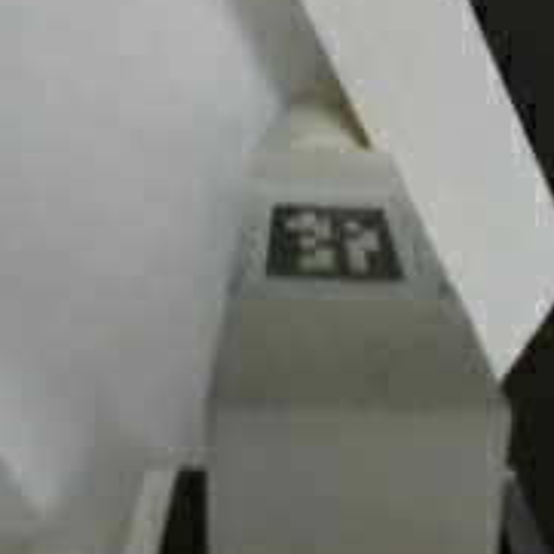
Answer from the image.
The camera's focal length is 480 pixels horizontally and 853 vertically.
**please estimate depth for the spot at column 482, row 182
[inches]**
Around 4.3 in

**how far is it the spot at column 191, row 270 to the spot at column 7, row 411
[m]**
Around 0.063 m

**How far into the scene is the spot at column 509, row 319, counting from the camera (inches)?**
Around 4.6 in

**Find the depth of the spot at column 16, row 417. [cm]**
Around 15.2 cm

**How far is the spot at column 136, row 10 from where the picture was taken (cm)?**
Around 12.8 cm

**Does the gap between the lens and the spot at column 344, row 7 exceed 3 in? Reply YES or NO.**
YES

